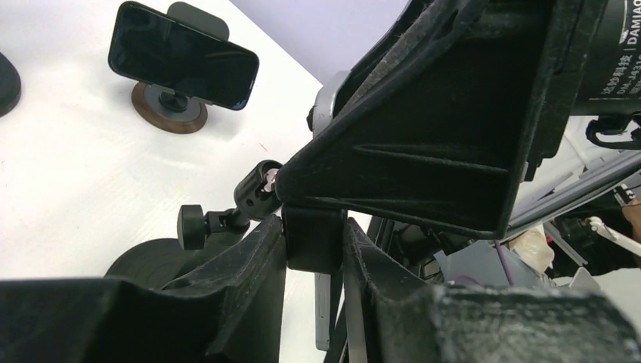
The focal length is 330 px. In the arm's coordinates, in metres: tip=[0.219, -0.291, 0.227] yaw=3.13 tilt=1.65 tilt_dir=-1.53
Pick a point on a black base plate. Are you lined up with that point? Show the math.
Black base plate: pixel (147, 265)
Going straight down, the gripper lands at: (174, 351)
Error right in the image ≈ -0.048 m
Error up in the image ≈ 0.059 m
Image right, in the arm's axes = (cos(yaw), sin(yaw)) = (cos(3.13), sin(3.13)) = (-1.000, 0.012)
Image up, in the arm's axes = (-sin(yaw), cos(yaw)) = (-0.012, -1.000)
Move = error right × image right + error up × image up = -0.048 × (-1.000, 0.012) + 0.059 × (-0.012, -1.000) = (0.047, -0.060) m
Goal = tip + move = (0.219, -0.291) + (0.047, -0.060) = (0.266, -0.351) m
Distance to move = √(0.047² + (-0.060)²) = 0.076 m
Lined up (within 0.02 m)? 0.076 ≥ 0.02, so no
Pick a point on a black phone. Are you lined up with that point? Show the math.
Black phone: pixel (163, 54)
Going straight down, the gripper lands at: (174, 351)
Error right in the image ≈ -0.123 m
Error up in the image ≈ 0.250 m
Image right, in the arm's axes = (cos(yaw), sin(yaw)) = (cos(3.13), sin(3.13)) = (-1.000, 0.012)
Image up, in the arm's axes = (-sin(yaw), cos(yaw)) = (-0.012, -1.000)
Move = error right × image right + error up × image up = -0.123 × (-1.000, 0.012) + 0.250 × (-0.012, -1.000) = (0.120, -0.251) m
Goal = tip + move = (0.219, -0.291) + (0.120, -0.251) = (0.339, -0.542) m
Distance to move = √(0.120² + (-0.251)²) = 0.278 m
Lined up (within 0.02 m)? 0.278 ≥ 0.02, so no
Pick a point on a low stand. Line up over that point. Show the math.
Low stand: pixel (172, 111)
Going straight down, the gripper lands at: (174, 351)
Error right in the image ≈ -0.095 m
Error up in the image ≈ 0.264 m
Image right, in the arm's axes = (cos(yaw), sin(yaw)) = (cos(3.13), sin(3.13)) = (-1.000, 0.012)
Image up, in the arm's axes = (-sin(yaw), cos(yaw)) = (-0.012, -1.000)
Move = error right × image right + error up × image up = -0.095 × (-1.000, 0.012) + 0.264 × (-0.012, -1.000) = (0.092, -0.265) m
Goal = tip + move = (0.219, -0.291) + (0.092, -0.265) = (0.311, -0.556) m
Distance to move = √(0.092² + (-0.265)²) = 0.281 m
Already lined up (within 0.02 m)? 0.281 ≥ 0.02, so no
